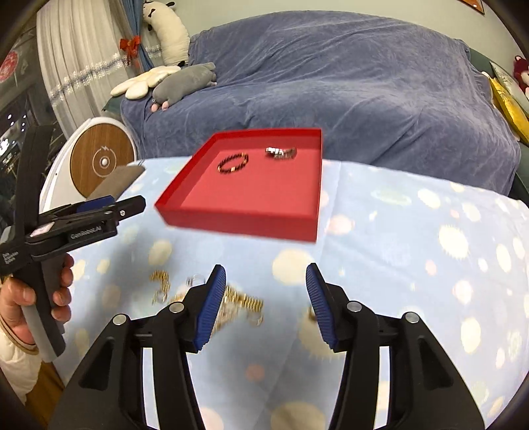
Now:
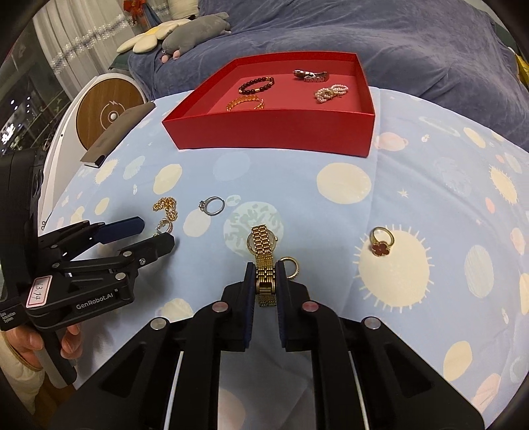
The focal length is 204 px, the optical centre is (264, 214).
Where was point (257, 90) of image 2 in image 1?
[233, 169]
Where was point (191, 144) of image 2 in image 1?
[178, 223]
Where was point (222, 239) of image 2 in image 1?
hidden
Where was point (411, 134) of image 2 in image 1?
[359, 214]
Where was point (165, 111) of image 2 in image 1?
[154, 179]
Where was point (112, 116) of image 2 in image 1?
[104, 161]
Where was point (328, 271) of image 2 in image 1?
[276, 333]
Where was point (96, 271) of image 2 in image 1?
moved
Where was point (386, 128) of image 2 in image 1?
[338, 210]
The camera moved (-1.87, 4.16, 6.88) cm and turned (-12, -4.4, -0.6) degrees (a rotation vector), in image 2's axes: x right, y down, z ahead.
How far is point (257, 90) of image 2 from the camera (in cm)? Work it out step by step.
Match in image 1: (233, 169)
Lens distortion: too large to triangulate
Estimated depth ≈ 29.8 cm
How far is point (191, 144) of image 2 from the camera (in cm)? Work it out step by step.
Match in image 1: (178, 223)
Lens distortion: too large to triangulate
Estimated depth ≈ 23.9 cm
